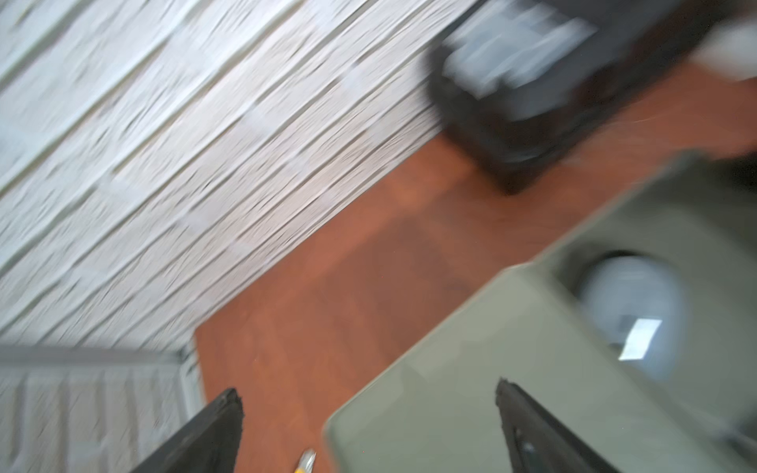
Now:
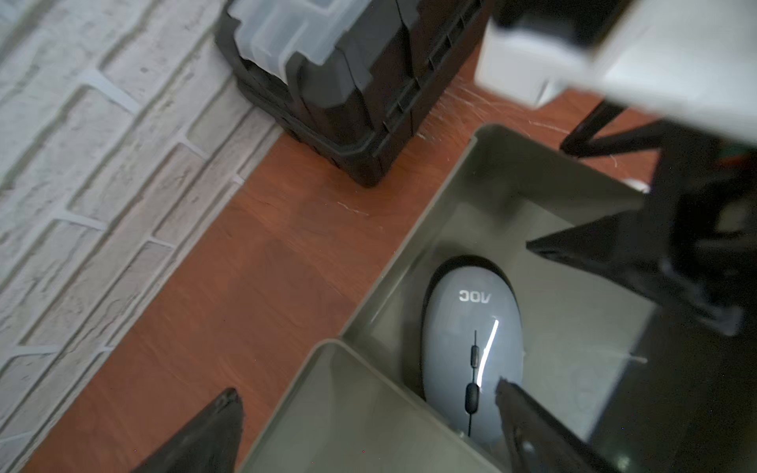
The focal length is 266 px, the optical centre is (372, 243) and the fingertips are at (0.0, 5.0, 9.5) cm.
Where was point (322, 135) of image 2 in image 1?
[493, 141]
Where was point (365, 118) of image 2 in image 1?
[540, 134]
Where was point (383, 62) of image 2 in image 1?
[579, 90]
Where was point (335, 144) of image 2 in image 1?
[501, 151]
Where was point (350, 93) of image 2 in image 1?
[541, 111]
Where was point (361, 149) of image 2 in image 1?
[522, 160]
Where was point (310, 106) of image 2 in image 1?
[498, 117]
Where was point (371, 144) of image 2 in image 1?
[533, 158]
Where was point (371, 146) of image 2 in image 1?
[532, 159]
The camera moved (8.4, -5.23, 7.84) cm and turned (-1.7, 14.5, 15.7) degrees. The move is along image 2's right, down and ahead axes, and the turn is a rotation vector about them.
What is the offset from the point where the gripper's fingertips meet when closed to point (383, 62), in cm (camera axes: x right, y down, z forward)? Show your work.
In image 1: (579, 90)
Lens distortion: small
With the camera's turn undone = (579, 90) rotated by (1.7, -14.5, -15.7) degrees = (448, 63)
Parallax in x = 448 − 383 = 65 px
Pixels from centre = 448 − 372 = 76 px
Depth = (focal length × move right − pixels from centre × move ahead) ÷ parallax = (266 × 8.4 − 76 × 7.84) ÷ 65 = (2234.4 − 595.84) ÷ 65 = 1638.56 ÷ 65 = 25.2 cm
Right of the camera ≈ 1.0 cm
Down from the camera ≈ -16.1 cm
From the fingertips = (right, down, depth) − fingertips = (1.0, -16.1, 25.2) − (0.0, 5.0, 9.5) = (1.0, -21.1, 15.7) cm
Between the fingers? no
